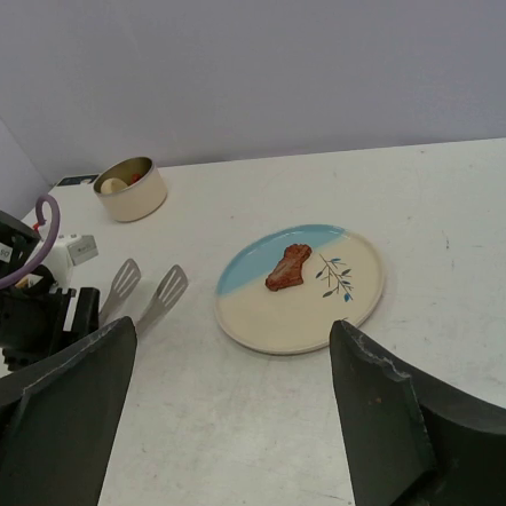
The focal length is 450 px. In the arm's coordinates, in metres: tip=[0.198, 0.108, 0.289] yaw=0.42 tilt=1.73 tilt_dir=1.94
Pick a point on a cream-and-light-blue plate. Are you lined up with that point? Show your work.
Cream-and-light-blue plate: at (289, 321)
Spot straight below the gripper: below the picture
Gap right in the picture ~ -0.035 m
Gap up in the picture ~ 0.251 m
Picture right, in the arm's axes = (cos(yaw), sin(yaw)) = (cos(0.42), sin(0.42)) = (0.913, 0.408)
Picture up, in the arm's axes = (-sin(yaw), cos(yaw)) = (-0.408, 0.913)
Move = gap right * picture right + gap up * picture up = -0.035 * (0.913, 0.408) + 0.251 * (-0.408, 0.913) = (-0.134, 0.215) m
Goal = tip + move = (0.198, 0.108) + (-0.134, 0.215) = (0.064, 0.323) m
Distance to move = sqrt((-0.134)**2 + 0.215**2) = 0.253 m
Lined up (within 0.02 m)? 0.253 >= 0.02, so no
